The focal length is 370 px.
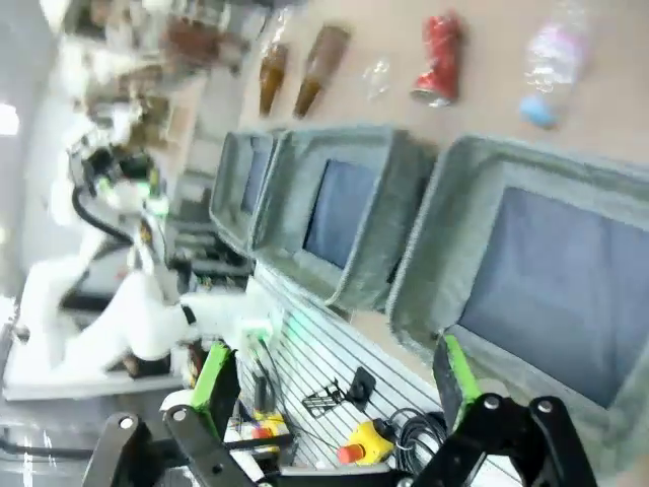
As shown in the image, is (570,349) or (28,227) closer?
(570,349)

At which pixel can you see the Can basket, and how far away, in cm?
(426, 254), 38.0 cm

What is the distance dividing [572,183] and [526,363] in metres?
0.183

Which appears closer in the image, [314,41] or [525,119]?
[525,119]

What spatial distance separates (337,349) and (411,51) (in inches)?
23.63

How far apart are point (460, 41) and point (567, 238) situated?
0.984ft

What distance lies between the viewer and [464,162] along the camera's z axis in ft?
1.158

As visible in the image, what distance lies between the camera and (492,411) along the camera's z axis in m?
0.093

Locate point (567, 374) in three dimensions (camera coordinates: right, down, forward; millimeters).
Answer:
(231, 119, 284)

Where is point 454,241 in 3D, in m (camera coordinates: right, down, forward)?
(0.146, -0.008, 0.395)

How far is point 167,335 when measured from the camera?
0.822m

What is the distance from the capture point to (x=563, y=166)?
264 mm

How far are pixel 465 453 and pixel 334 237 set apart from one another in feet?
1.710

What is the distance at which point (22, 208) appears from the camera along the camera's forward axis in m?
3.672

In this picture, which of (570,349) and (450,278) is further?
(450,278)

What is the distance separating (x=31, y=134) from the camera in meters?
3.557

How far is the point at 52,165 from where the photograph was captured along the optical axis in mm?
3884

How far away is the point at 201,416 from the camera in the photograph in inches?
3.79
